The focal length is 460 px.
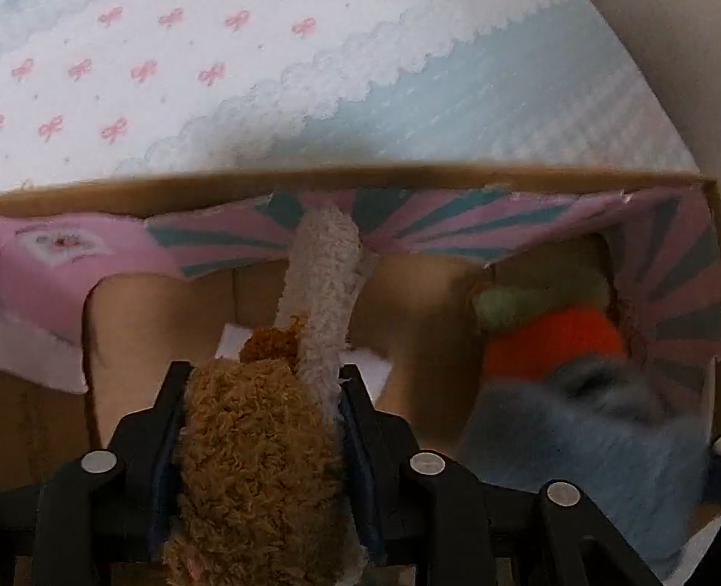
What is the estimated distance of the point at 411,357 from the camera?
0.708ft

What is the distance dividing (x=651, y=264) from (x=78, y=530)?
248 mm

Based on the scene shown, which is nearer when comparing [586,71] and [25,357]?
[25,357]

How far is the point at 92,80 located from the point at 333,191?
167 millimetres

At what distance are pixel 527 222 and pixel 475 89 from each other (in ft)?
0.34

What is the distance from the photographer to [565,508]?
6.6 cm

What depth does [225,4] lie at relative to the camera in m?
0.21

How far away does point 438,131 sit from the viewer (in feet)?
0.76

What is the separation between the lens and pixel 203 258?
17.0 centimetres

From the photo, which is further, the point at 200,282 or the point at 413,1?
the point at 413,1

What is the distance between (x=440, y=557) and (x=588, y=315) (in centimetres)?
15.1

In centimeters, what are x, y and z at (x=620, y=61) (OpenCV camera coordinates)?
(20.9, -16.6, 28.0)

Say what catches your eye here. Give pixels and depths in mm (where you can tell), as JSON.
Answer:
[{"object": "brown fuzzy sock", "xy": [252, 499], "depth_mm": 77}, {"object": "white paper", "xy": [372, 371]}, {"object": "open cardboard box", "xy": [27, 401], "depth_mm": 129}, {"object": "bow-print bedspread", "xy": [192, 25], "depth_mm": 208}]

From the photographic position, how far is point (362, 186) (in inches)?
5.11

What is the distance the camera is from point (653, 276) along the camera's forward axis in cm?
20.3

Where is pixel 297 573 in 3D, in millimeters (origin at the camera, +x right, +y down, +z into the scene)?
(-9, 53, 75)

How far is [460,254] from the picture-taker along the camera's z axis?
0.695 ft
